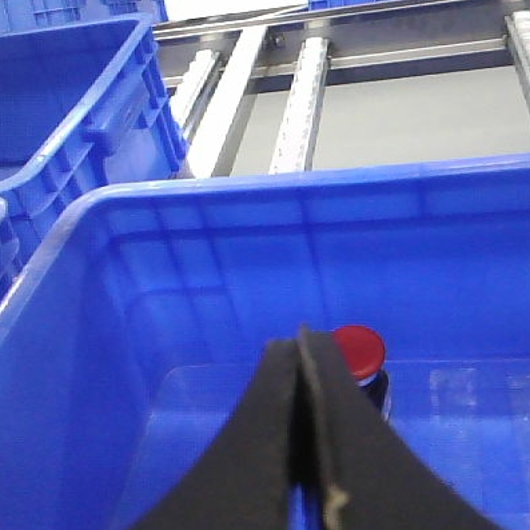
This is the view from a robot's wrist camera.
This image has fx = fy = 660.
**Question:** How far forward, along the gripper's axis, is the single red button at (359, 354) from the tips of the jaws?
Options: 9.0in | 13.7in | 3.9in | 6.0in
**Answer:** 9.0in

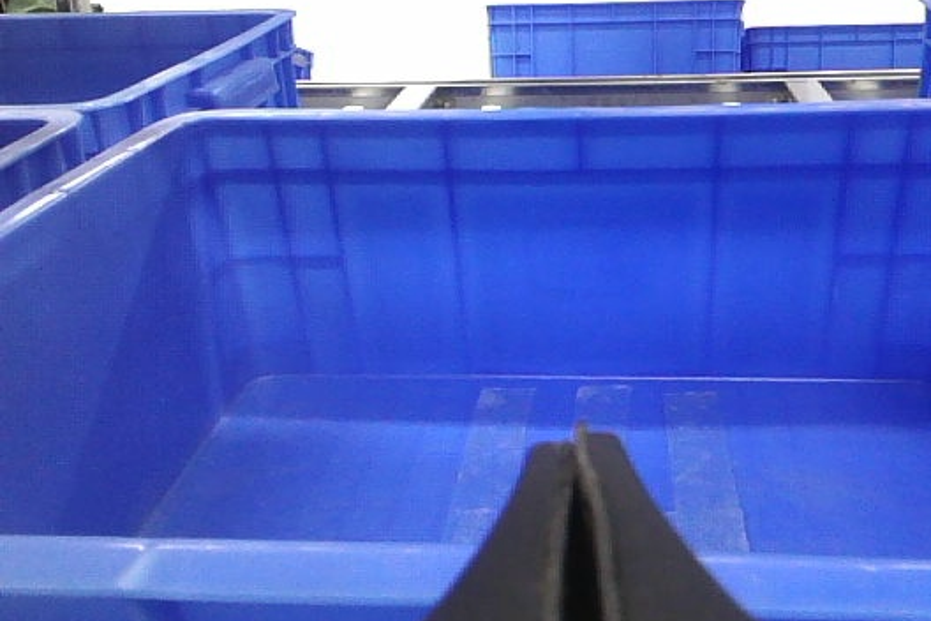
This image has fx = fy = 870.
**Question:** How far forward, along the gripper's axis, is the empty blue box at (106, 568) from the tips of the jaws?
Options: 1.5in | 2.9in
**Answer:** 1.5in

